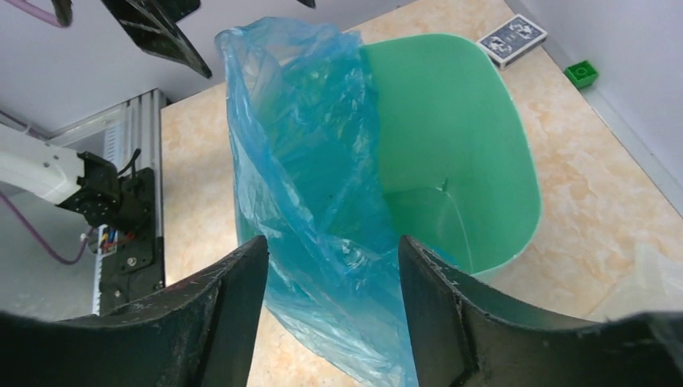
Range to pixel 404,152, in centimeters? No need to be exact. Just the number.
45

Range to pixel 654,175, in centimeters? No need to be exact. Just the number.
45

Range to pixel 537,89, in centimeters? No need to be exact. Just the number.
53

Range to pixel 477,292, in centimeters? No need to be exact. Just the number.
9

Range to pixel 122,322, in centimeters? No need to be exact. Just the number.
6

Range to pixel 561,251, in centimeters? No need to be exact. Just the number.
43

